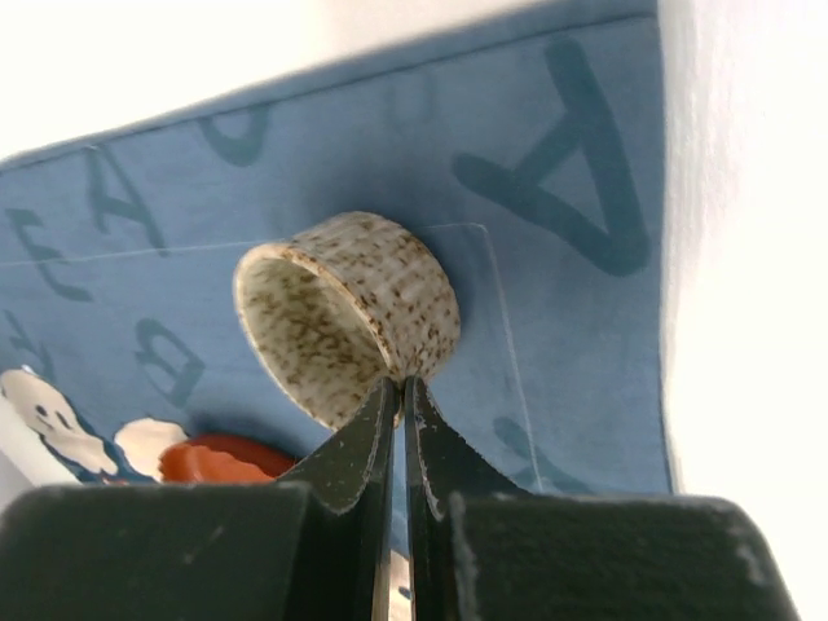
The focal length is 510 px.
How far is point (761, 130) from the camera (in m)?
0.111
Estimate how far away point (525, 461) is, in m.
0.207
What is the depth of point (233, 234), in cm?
20.8
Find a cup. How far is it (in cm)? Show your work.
Pixel: (315, 320)
Edges: (259, 358), (436, 260)
Size in the image = √((436 − 259)² + (358 − 260)²) = 202 px
Physical size ≈ 7.3 cm
Distance from the camera = focal length × physical size / size in the image = 510 × 7.3 / 202 = 18.4 cm
